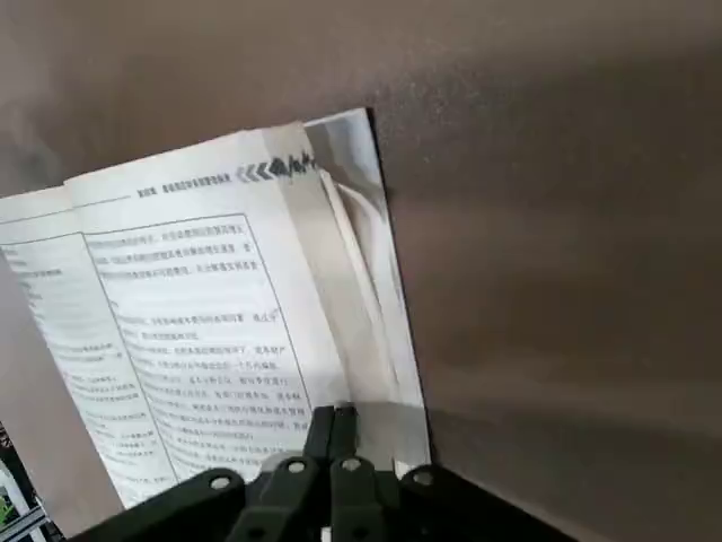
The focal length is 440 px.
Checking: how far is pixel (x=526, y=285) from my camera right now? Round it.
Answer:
Its depth is about 11 cm.
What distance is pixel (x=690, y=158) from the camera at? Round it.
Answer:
Maybe 8 cm.
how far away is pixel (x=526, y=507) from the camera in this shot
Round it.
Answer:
I'd estimate 13 cm.
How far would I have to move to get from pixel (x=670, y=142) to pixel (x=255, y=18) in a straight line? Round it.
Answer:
About 11 cm apart.
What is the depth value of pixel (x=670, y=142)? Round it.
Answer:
About 8 cm.
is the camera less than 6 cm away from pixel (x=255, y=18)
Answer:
No
